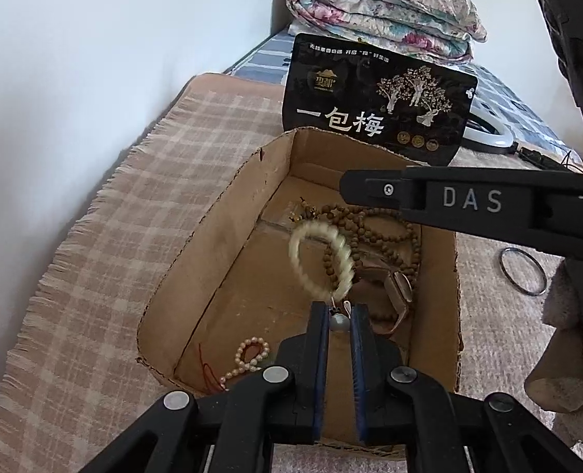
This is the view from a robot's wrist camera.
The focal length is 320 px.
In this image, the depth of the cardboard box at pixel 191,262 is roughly 0.20 m.
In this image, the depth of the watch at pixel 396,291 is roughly 0.23 m.
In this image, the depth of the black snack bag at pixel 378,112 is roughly 0.37 m.
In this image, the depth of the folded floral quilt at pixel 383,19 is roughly 0.90 m.
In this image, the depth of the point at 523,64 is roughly 1.22 m.
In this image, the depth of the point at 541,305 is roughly 0.25 m.
